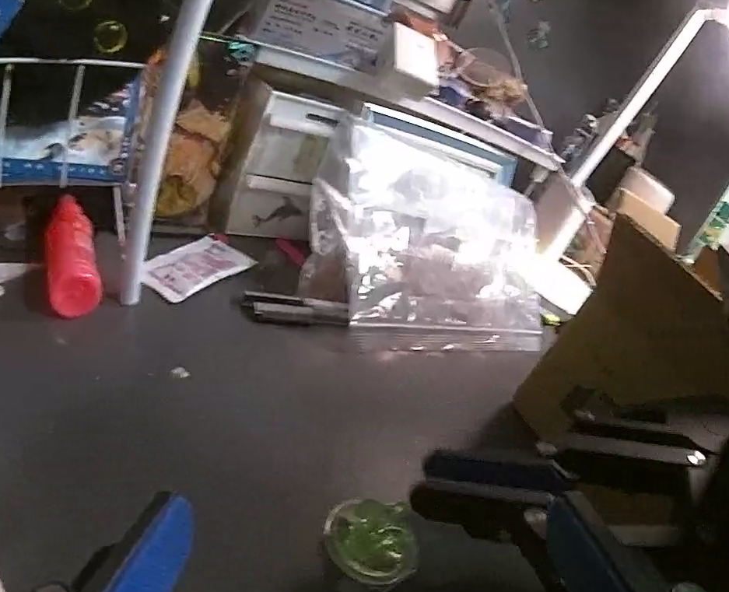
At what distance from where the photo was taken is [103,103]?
0.23 meters

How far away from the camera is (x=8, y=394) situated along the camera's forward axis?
7.17 inches

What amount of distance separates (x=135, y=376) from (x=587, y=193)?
1.836ft

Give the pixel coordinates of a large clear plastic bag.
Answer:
(419,257)

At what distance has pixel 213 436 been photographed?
219 millimetres

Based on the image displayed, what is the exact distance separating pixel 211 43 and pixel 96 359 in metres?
0.22

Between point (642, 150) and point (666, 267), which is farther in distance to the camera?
point (642, 150)

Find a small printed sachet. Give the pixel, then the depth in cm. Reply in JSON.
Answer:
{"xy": [198, 265], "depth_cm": 32.5}

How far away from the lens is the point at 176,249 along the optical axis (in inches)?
13.17

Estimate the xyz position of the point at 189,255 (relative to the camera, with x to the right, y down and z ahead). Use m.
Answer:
(-0.127, -0.032, 0.333)

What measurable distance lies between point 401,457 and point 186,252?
210 mm

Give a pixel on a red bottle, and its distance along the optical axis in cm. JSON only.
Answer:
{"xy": [69, 261], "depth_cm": 23.3}

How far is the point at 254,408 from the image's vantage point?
0.24m

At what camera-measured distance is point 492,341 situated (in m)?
0.40

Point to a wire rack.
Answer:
(170,94)

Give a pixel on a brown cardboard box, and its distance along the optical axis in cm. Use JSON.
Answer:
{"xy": [629, 335], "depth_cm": 26.2}

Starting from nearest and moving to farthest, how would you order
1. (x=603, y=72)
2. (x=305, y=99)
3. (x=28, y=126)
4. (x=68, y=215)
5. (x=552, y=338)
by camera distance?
(x=28, y=126) → (x=68, y=215) → (x=305, y=99) → (x=552, y=338) → (x=603, y=72)

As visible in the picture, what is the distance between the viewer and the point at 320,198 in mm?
341

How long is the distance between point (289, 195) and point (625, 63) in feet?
2.05

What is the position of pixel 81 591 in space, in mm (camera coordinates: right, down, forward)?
(-54, 53, 64)

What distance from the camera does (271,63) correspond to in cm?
31.9

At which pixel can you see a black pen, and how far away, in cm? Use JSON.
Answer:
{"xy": [295, 312], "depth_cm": 31.6}

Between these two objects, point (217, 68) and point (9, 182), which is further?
point (217, 68)
